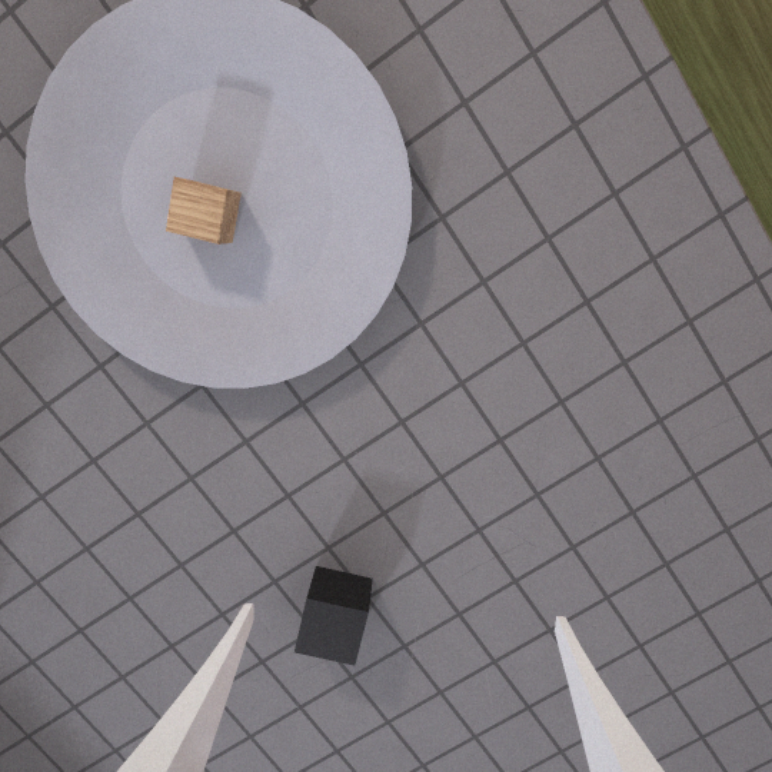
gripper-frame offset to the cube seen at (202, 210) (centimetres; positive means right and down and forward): (-10.9, -10.0, 19.7)
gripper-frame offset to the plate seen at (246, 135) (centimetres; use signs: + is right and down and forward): (-9.1, -13.9, 22.7)
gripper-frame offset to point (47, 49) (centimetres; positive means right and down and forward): (-19.6, -18.3, 23.2)
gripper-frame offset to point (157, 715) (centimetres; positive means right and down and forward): (-17.6, 23.8, 21.6)
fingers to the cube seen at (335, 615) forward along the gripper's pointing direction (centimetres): 18.3
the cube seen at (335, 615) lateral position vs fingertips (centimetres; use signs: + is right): -4.5
